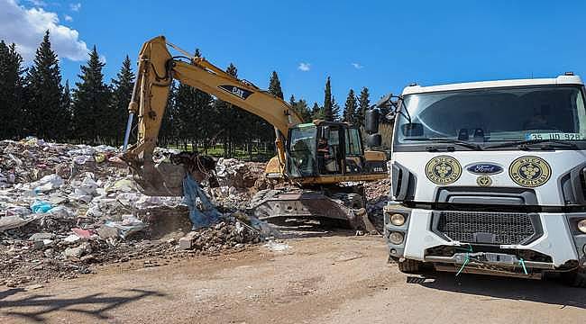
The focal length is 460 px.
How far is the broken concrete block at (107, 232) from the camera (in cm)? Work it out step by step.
Edge pixels: (97, 232), (119, 232)
Real size ≈ 37.0 cm
Size in pixels = 119 - 97 = 22 px
Distance = focal length * real size / size in pixels = 460 * 37.0 / 22 = 773.6 cm
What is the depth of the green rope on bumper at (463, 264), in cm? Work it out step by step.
Edge pixels: (466, 253), (458, 275)
Real size ≈ 25.1 cm
Size in pixels = sqrt((466 - 458)^2 + (275 - 253)^2) = 23 px
Distance = focal length * real size / size in pixels = 460 * 25.1 / 23 = 502.0 cm
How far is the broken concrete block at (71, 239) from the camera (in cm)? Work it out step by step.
Edge pixels: (63, 241), (80, 237)
Real size ≈ 28.2 cm
Size in pixels = sqrt((80 - 63)^2 + (241 - 237)^2) = 17 px
Distance = focal length * real size / size in pixels = 460 * 28.2 / 17 = 763.1 cm
